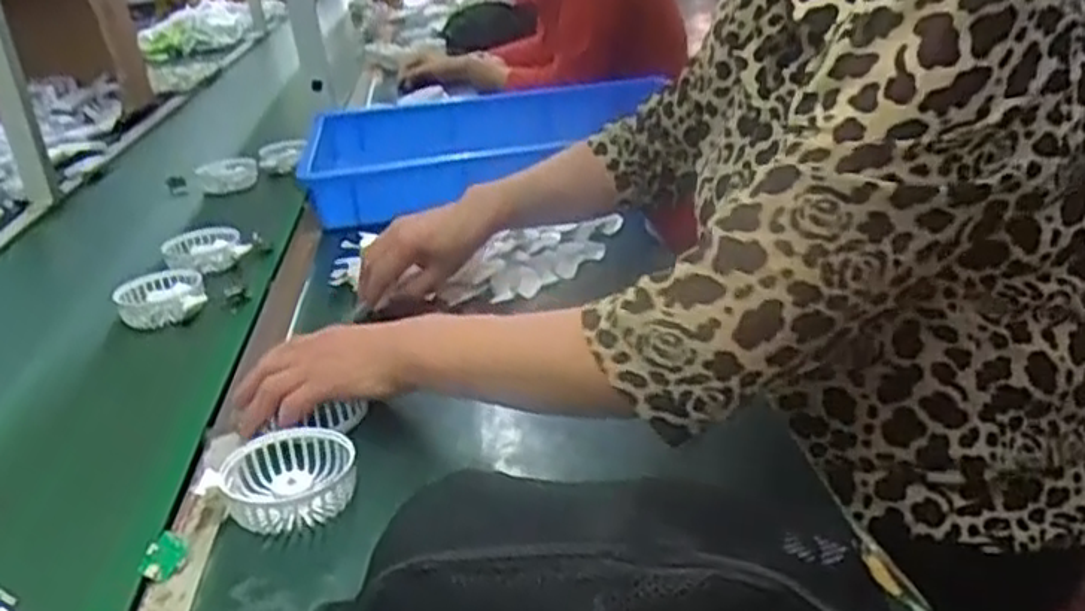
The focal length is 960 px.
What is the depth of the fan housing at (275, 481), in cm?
65.8
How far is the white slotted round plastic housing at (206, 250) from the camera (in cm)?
113.3
